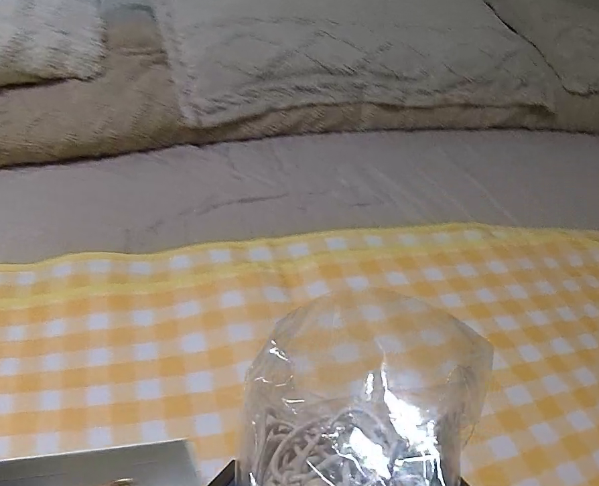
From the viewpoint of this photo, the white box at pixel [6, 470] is 0.23 m away.
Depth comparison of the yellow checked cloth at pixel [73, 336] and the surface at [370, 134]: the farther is the surface at [370, 134].
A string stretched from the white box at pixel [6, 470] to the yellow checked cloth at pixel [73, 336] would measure 0.16 m.
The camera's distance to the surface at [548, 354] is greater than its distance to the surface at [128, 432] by 0.08 m.
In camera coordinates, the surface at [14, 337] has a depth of 0.37 m.
